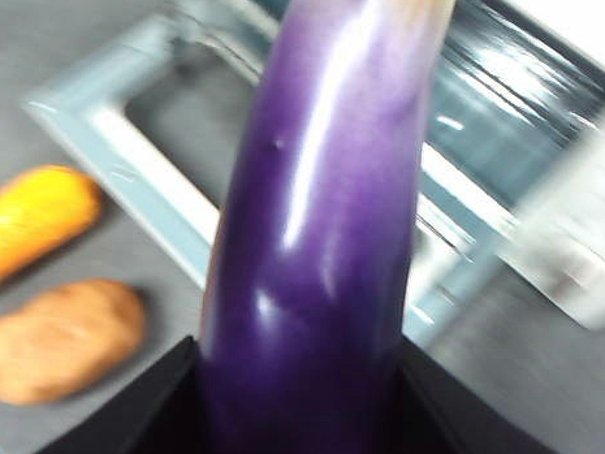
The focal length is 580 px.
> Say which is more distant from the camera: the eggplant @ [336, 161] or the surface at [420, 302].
the surface at [420, 302]
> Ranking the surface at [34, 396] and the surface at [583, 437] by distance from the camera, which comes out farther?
the surface at [583, 437]
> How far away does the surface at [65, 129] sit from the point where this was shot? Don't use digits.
four hundred thirty-five millimetres
